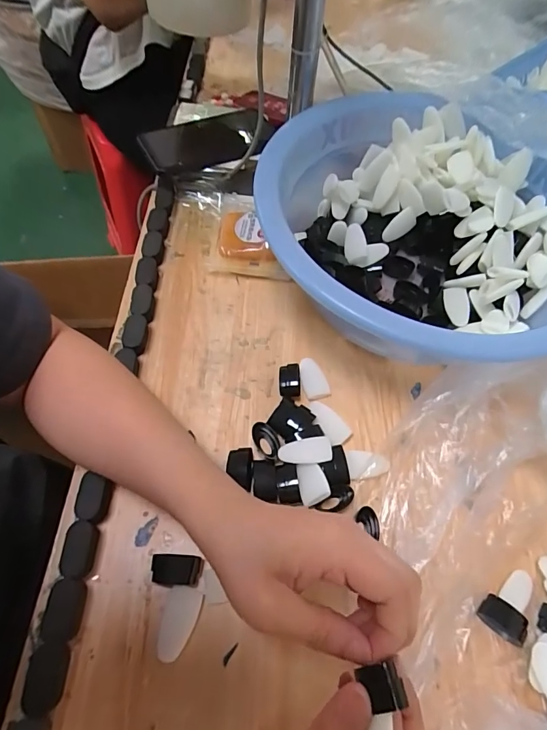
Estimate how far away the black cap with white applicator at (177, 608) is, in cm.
29.8
